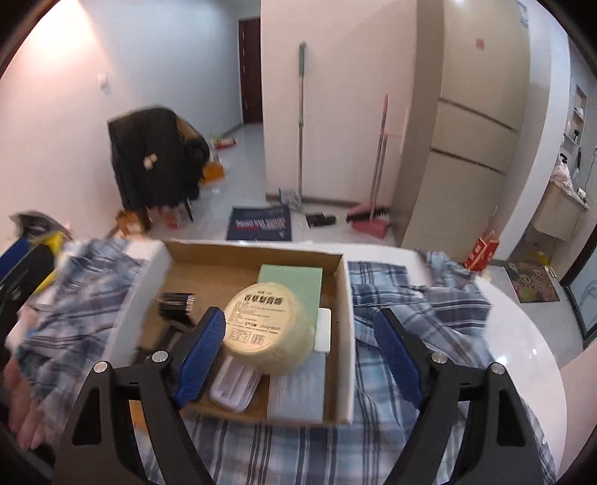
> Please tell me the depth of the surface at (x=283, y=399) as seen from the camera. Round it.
roughly 16 centimetres
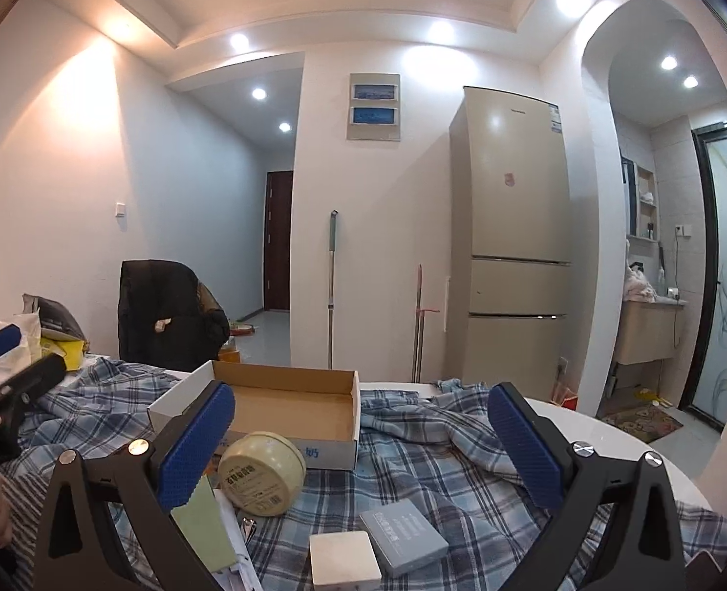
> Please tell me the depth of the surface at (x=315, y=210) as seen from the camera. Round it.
roughly 170 centimetres
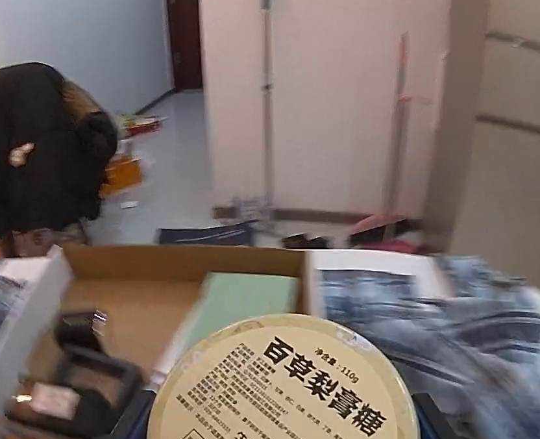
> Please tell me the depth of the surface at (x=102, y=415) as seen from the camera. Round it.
roughly 21 centimetres
